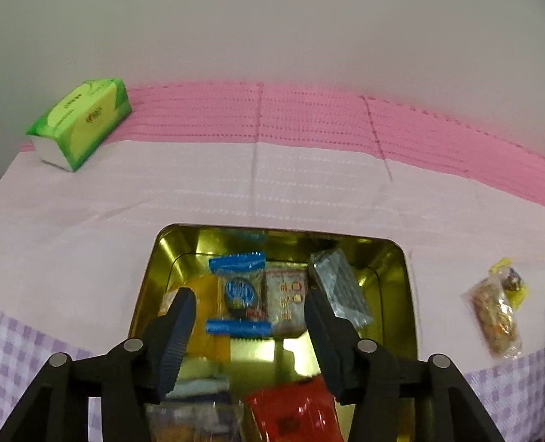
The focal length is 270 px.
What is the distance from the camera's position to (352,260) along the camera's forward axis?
0.670ft

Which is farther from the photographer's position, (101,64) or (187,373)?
(101,64)

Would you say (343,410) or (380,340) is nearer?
(343,410)

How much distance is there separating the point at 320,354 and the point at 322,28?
0.383 metres

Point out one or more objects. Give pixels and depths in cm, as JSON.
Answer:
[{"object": "gold tin", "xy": [397, 274], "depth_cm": 17.4}, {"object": "red packet", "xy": [298, 428], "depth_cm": 13.4}, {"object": "silvery grey sachet", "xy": [339, 293], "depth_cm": 16.8}, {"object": "blue-ended candy", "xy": [240, 295], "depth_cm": 17.5}, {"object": "printed flat pack", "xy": [284, 299], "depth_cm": 17.5}, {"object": "green tissue pack", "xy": [83, 120], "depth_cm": 24.7}]

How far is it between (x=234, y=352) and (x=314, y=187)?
0.564 feet

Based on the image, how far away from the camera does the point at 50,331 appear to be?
157 millimetres

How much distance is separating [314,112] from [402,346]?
0.300m

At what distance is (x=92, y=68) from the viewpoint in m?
0.326

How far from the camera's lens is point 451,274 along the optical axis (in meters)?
0.217

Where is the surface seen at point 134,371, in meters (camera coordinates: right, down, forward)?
(-0.041, 0.046, 0.062)

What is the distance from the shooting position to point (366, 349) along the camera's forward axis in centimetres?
7.4

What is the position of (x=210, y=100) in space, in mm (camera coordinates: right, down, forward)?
(-86, -175, 345)

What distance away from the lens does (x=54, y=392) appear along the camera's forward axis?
4.2 cm

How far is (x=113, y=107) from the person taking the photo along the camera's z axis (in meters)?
0.289

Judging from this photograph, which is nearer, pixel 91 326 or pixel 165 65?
pixel 91 326

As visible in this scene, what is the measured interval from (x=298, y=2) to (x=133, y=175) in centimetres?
31.0

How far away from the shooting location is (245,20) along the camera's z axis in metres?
0.288
